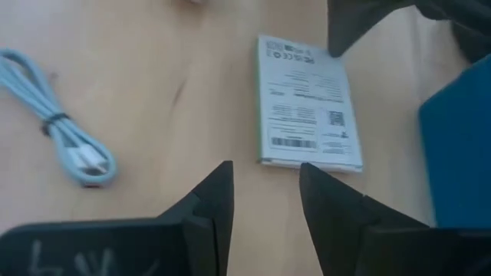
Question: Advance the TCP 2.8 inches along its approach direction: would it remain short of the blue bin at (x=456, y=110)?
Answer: yep

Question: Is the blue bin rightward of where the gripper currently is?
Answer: yep

